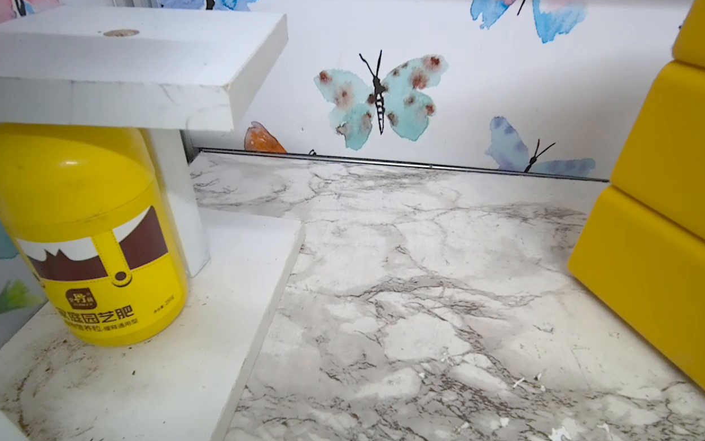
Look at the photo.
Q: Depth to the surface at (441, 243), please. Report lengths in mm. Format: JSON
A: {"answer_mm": 340}
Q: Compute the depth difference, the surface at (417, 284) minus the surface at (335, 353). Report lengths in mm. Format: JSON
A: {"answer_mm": 56}
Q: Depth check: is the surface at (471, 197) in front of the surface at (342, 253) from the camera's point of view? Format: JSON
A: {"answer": false}
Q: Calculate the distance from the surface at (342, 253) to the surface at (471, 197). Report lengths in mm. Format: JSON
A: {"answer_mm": 164}
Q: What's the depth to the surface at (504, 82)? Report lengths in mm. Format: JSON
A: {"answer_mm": 455}
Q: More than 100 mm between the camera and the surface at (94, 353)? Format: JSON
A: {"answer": true}
